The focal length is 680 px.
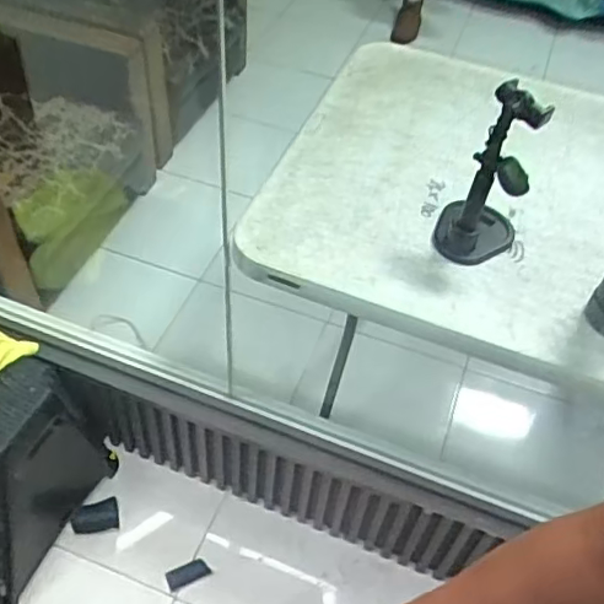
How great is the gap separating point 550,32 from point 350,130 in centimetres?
162.3

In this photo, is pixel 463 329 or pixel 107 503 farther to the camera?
pixel 107 503

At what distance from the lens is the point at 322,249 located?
3.470 ft

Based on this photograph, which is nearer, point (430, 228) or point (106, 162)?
point (430, 228)

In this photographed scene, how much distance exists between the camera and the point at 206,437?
1.41 meters

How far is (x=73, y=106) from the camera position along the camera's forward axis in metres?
1.82

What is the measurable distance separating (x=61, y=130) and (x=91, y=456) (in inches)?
33.10

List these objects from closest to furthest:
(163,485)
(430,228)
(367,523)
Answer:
(430,228)
(367,523)
(163,485)

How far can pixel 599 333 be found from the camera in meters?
1.00

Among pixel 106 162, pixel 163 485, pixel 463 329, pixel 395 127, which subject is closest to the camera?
pixel 463 329

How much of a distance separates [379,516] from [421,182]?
0.65 meters

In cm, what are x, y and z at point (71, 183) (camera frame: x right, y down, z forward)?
(-56.4, -29.0, 167.4)

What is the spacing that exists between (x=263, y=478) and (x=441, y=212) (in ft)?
2.25

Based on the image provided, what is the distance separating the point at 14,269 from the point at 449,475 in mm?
1085

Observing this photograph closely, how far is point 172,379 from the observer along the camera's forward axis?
139.5 centimetres

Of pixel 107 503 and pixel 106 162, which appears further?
pixel 106 162

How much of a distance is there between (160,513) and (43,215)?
2.388 ft

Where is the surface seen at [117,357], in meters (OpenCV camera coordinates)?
(-0.381, 0.115, 1.414)

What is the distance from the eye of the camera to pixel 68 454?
1.46 m

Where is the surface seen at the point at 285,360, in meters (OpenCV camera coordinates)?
(-0.039, 0.139, 1.629)

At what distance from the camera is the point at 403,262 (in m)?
1.06

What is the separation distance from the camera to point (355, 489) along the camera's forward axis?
1.29 meters

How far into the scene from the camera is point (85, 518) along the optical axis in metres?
1.49
